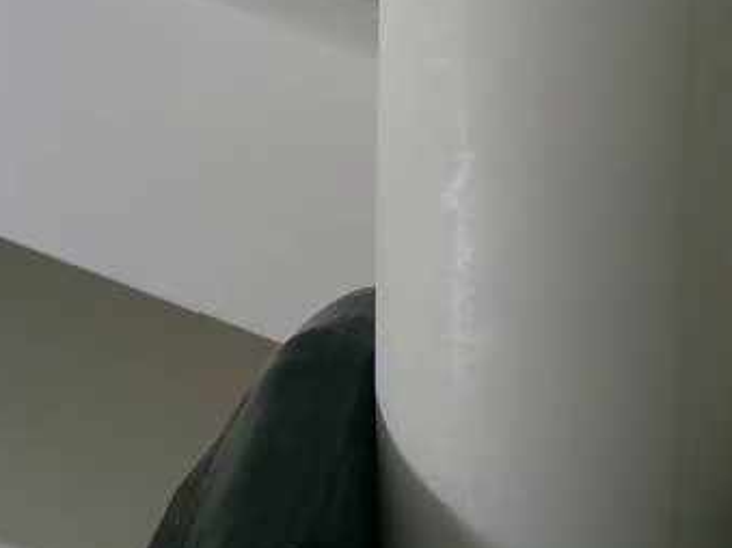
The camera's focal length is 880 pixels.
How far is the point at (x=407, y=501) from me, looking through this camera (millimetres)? Its depth is about 65 millimetres.
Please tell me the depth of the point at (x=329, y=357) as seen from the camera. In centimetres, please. Estimated at 7.2 centimetres.
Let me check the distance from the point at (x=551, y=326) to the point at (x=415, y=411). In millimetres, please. About 12 millimetres.
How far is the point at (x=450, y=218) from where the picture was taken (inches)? 2.5 inches or so.
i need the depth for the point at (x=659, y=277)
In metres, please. Close to 0.058 metres.
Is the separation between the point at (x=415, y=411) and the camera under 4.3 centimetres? No.
